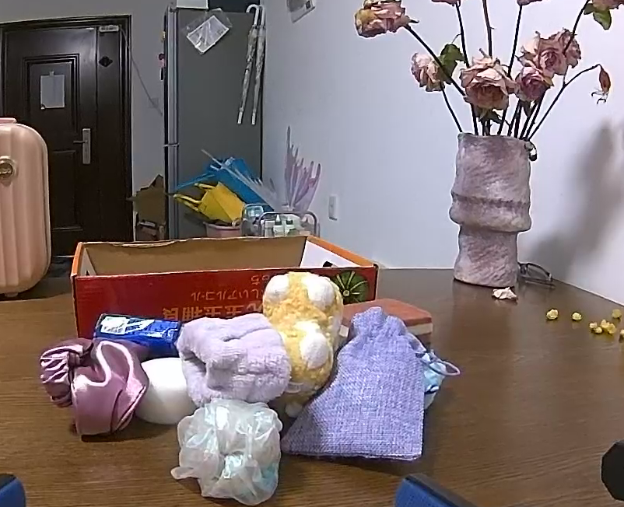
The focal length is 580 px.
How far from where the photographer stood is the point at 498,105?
2.458 feet

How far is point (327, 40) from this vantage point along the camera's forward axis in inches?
89.71

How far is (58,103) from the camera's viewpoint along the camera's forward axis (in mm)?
4557

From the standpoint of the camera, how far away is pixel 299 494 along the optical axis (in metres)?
0.32

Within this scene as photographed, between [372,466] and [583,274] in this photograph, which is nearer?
[372,466]

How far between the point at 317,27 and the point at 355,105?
570mm

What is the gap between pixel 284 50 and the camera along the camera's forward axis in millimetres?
2886

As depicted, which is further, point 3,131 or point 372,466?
point 3,131

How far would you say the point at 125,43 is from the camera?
15.264 ft

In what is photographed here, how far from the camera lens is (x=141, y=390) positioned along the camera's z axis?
14.76 inches

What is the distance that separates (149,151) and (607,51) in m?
4.48

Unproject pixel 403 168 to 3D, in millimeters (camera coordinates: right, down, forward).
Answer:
(272, -253, 1699)

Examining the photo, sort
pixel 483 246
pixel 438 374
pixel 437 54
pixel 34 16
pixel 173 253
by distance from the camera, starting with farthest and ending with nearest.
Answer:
pixel 34 16, pixel 437 54, pixel 483 246, pixel 173 253, pixel 438 374

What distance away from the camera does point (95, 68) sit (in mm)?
4613

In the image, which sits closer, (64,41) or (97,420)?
(97,420)

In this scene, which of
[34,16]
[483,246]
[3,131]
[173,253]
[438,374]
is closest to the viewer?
[438,374]

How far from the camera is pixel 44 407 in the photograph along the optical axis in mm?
405

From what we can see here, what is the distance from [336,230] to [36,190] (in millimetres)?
1617

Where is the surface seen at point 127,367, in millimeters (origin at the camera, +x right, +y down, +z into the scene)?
(-128, 78, 385)

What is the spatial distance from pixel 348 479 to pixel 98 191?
16.036 feet

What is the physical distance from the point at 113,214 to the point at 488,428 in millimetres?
4871

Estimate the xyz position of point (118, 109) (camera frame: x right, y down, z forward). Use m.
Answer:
(-1.616, -1.284, 4.741)

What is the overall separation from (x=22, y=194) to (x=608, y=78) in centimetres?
86.8
